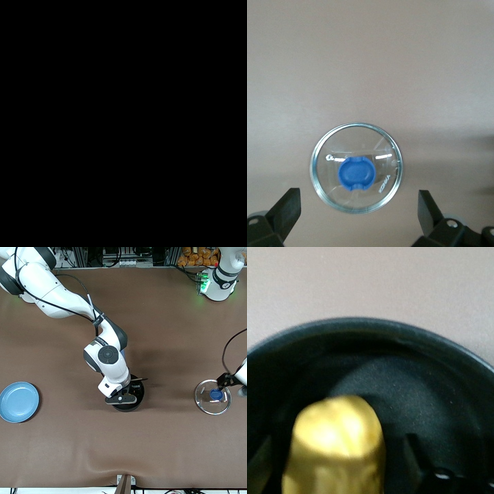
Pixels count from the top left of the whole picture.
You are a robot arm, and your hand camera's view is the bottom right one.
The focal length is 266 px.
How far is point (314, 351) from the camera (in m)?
0.163
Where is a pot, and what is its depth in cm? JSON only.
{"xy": [450, 406], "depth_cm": 17.5}
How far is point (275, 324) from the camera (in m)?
0.207
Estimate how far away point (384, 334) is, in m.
0.106
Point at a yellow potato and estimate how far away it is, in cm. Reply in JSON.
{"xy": [335, 455], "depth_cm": 14.7}
